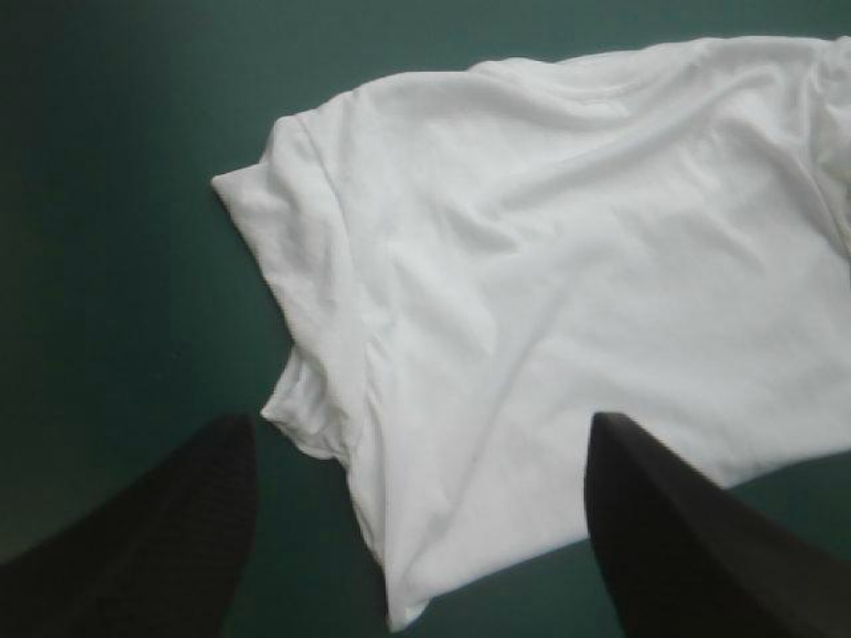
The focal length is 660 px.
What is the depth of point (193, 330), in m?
0.368
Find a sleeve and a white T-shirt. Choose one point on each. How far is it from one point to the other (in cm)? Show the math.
Sleeve: at (282, 202), depth ≈ 37.7 cm
White T-shirt: at (507, 249), depth ≈ 40.1 cm
Gap in the image plane ≈ 13.4 cm
Depth gap = 40.1 - 37.7 = 2.4 cm
Straight-line distance = sqrt(gap in the image plane^2 + depth gap^2) = sqrt(13.4^2 + 2.4^2) = 13.6 cm
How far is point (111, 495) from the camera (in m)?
0.343
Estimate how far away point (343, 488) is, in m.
0.360
